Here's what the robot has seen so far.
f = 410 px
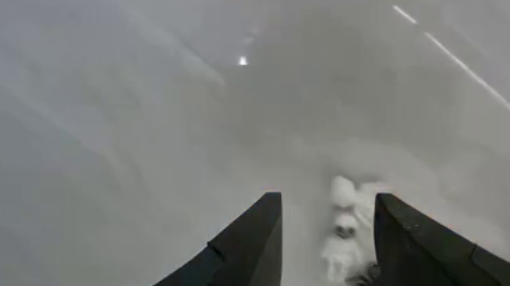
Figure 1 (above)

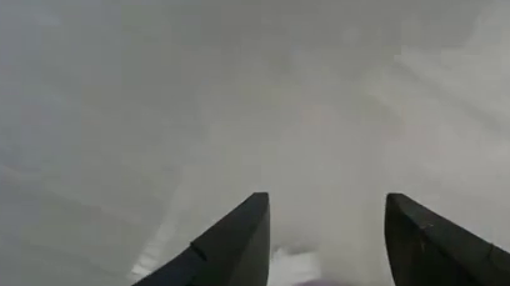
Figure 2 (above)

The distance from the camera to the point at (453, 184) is 15.1 centimeters.
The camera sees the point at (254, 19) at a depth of 12.9 centimeters.
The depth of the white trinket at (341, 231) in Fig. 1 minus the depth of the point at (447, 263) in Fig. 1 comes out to 12.2 centimeters.
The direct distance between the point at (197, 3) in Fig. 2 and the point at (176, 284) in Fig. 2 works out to 9.2 centimeters.
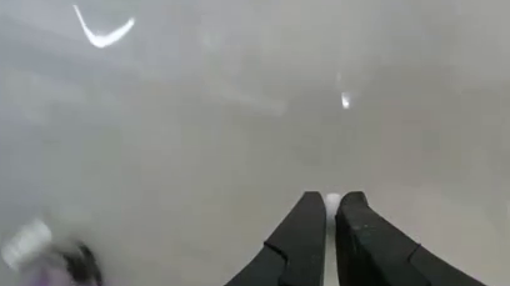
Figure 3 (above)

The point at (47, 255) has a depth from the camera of 22.8 centimeters.
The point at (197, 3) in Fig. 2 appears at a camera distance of 12.8 centimeters.
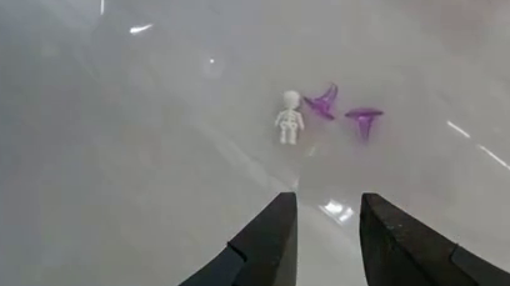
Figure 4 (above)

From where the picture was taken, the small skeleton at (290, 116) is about 27.0 centimeters away.
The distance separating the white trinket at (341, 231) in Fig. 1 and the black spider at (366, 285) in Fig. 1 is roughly 3.1 centimeters.
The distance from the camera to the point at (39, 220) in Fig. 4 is 32.8 centimeters.
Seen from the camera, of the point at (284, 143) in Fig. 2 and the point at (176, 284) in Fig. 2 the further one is the point at (284, 143) in Fig. 2.
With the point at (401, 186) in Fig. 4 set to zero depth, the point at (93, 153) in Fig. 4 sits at 6.3 centimeters.
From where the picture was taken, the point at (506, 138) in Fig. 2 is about 13.8 centimeters away.
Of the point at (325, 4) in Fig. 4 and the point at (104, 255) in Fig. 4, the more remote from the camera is the point at (104, 255) in Fig. 4.
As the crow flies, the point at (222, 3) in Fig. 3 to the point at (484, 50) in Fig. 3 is 10.1 centimeters.
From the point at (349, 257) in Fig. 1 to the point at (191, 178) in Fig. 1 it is 8.3 centimeters.
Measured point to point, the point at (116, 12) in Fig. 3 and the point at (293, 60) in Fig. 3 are 8.2 centimeters apart.
